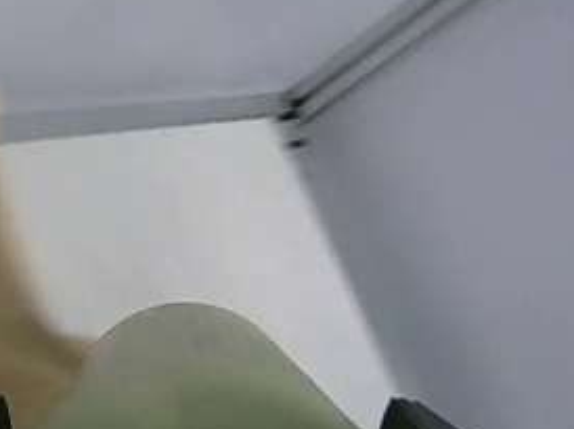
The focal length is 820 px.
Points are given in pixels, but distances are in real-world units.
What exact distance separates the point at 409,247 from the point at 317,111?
165 mm

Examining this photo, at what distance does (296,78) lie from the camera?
81.0 cm

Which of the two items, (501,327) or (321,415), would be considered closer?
(321,415)

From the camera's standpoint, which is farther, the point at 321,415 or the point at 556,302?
the point at 556,302

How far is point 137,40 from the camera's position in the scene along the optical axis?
57.2 centimetres

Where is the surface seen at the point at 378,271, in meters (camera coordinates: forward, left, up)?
(0.822, -0.089, -0.058)

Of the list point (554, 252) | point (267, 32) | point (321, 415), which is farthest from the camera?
point (554, 252)

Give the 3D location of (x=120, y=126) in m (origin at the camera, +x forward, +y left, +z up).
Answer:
(0.641, 0.130, 0.067)

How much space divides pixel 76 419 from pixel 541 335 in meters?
0.684

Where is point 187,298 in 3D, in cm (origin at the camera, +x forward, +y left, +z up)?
(60.9, 7.5, -6.4)

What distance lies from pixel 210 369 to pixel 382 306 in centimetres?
69.8

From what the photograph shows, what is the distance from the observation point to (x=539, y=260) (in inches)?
28.95

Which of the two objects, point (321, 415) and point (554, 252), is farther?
point (554, 252)

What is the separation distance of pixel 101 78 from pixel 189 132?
11.0 centimetres

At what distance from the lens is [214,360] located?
4.86 inches

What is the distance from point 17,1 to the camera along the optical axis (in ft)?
1.493

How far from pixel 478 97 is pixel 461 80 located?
22mm

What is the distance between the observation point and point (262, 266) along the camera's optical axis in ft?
2.243

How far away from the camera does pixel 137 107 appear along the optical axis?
0.662 m

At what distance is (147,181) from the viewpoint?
2.081 feet

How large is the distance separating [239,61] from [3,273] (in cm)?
41.1

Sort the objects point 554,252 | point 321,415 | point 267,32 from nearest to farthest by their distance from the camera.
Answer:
point 321,415 < point 267,32 < point 554,252

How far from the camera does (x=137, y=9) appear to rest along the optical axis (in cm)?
53.1
